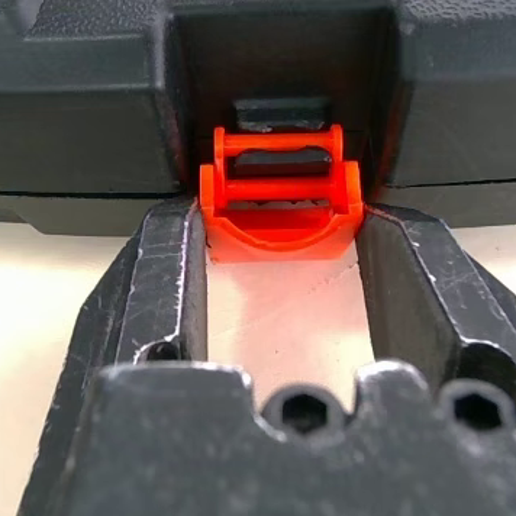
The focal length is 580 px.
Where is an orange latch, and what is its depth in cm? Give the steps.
Location: (268, 218)
Opposite edges: (200, 195), (359, 191)
Size in pixels = sqrt((359 - 200)^2 + (195 - 191)^2) = 159 px
Physical size: about 2.7 cm
Depth = focal length * physical size / size in pixels = 580 * 2.7 / 159 = 9.8 cm
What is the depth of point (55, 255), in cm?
14.2
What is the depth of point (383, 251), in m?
0.093
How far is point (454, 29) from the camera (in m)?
0.082
